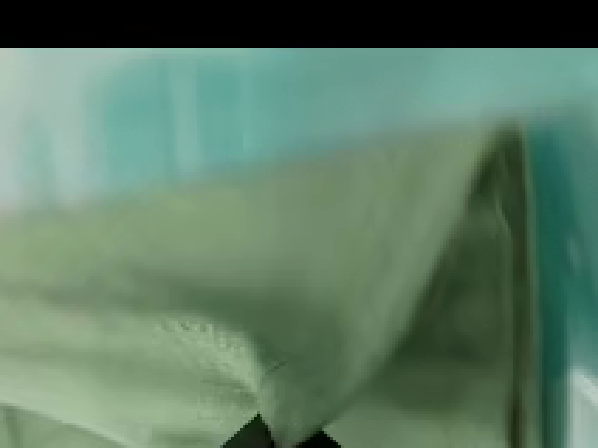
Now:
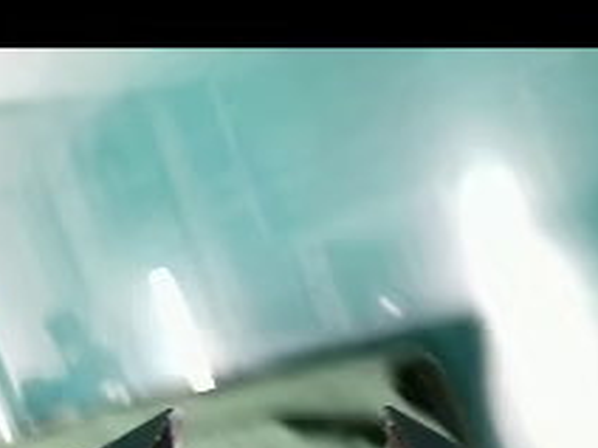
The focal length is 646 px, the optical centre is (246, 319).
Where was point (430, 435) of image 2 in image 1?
on the gripper
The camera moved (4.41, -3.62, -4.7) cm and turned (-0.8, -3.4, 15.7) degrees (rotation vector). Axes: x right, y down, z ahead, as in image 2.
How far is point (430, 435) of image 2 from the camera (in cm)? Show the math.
Same point in image 1: it moves with the camera, so can't triangulate
Depth ≈ 17.0 cm
